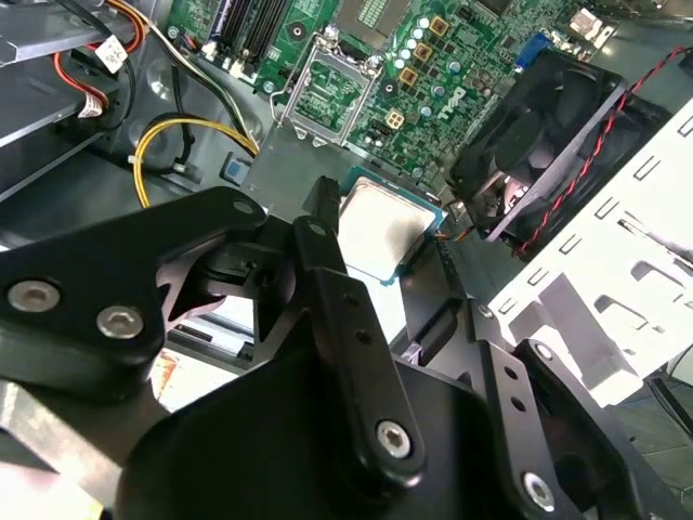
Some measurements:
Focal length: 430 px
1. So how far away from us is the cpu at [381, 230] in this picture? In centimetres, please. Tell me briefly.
The depth of the cpu at [381, 230] is 14.9 cm.
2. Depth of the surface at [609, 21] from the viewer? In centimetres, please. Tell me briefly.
The surface at [609, 21] sits 26.1 cm from the camera.
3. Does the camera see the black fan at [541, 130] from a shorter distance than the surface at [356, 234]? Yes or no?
no
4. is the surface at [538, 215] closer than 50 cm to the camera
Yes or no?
yes
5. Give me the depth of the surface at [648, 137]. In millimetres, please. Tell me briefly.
The surface at [648, 137] sits 178 mm from the camera.
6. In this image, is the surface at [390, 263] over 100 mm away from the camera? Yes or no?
yes
